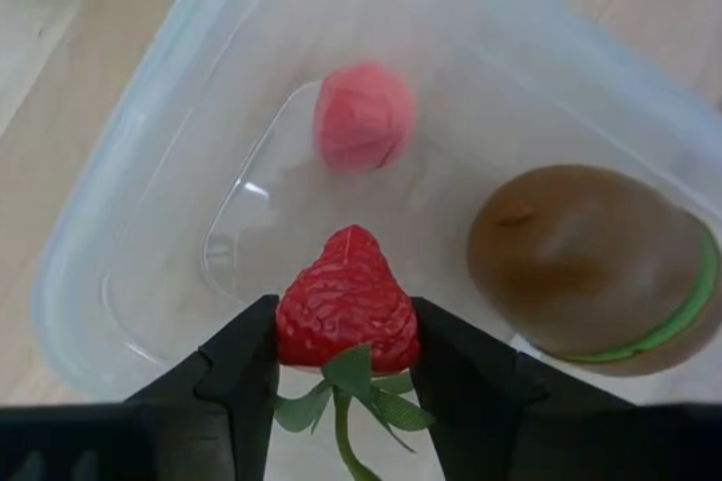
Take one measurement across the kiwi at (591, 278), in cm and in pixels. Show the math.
True span ≈ 4.8 cm
Edge pixels: (544, 351), (651, 187)
Span in pixels = √((651 − 544)² + (351 − 187)²) = 196 px
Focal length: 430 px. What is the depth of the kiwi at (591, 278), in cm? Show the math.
Distance = focal length × true span ÷ span in pixels = 430 × 4.8 ÷ 196 = 10.5 cm
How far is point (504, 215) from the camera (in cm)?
11.7
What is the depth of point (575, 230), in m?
0.100
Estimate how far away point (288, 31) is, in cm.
13.7
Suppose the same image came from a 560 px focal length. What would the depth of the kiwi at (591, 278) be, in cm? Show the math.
Distance = focal length × true span ÷ span in pixels = 560 × 4.8 ÷ 196 = 13.7 cm
